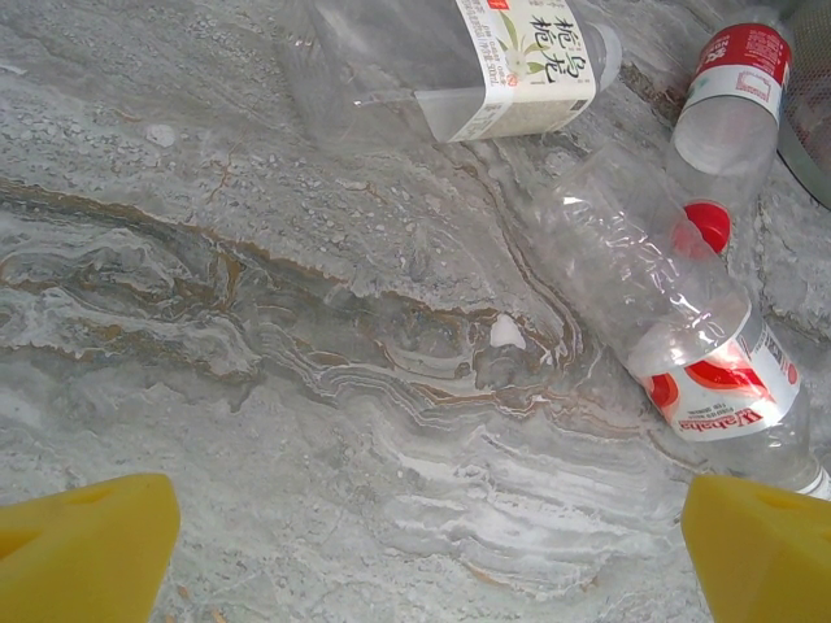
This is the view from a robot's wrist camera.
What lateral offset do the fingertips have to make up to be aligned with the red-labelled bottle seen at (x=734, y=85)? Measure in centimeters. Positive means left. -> -19.9
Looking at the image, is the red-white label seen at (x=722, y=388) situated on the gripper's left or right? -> right
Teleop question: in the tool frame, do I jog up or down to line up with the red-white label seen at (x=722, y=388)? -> down
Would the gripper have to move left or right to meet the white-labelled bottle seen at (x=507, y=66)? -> right
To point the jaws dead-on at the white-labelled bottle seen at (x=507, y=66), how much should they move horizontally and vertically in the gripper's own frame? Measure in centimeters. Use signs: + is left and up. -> (-3.6, 7.3)
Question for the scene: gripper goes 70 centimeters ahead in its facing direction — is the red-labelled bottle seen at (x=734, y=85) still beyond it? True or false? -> False
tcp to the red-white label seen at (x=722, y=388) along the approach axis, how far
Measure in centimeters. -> 13.7
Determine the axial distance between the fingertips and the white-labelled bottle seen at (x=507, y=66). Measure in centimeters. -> 19.5
